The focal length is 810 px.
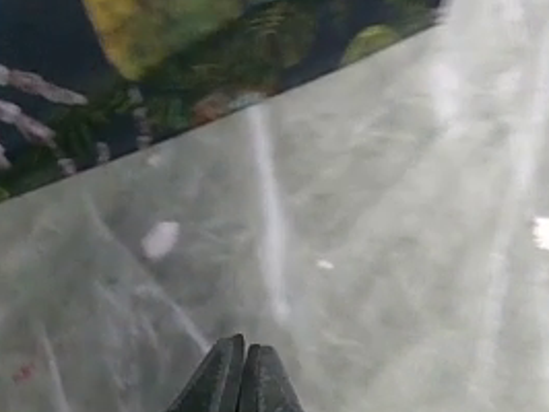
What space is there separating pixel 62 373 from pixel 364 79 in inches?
3.54

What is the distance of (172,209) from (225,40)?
0.112 feet

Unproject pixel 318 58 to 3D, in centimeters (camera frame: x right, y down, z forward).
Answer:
(0.9, -3.0, 17.1)

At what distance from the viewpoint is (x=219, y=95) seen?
161 mm

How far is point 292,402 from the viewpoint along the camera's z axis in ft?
0.365

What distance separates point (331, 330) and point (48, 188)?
69 mm

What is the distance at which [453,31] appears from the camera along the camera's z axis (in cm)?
19.3

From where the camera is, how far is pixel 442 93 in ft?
0.630

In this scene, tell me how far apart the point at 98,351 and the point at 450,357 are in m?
0.088

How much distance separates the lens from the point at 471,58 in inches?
7.73

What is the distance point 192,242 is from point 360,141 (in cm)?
4.6

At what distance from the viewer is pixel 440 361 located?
19.3cm

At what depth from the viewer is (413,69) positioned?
0.188m

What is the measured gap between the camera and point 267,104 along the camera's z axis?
0.169m

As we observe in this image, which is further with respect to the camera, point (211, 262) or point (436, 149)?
point (436, 149)

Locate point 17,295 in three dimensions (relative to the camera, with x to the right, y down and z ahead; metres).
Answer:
(-0.046, 0.016, 0.145)

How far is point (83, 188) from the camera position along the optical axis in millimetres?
151

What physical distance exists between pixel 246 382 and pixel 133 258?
4.6cm

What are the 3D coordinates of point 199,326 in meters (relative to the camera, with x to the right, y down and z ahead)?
(-0.015, 0.024, 0.162)
